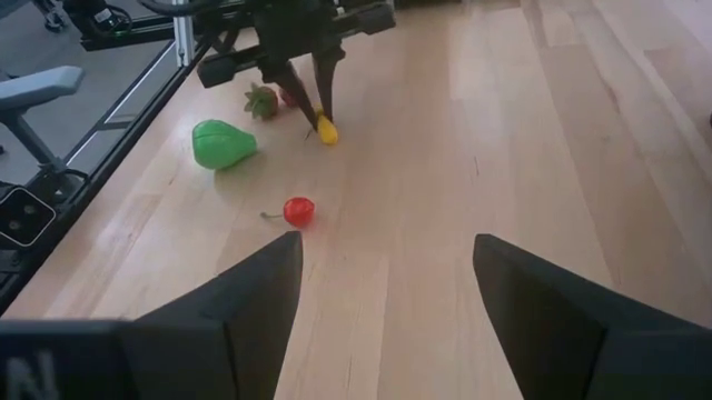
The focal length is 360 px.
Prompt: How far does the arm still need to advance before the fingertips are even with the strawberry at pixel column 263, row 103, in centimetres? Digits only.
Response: 31.9

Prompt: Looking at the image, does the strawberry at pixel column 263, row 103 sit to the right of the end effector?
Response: No.

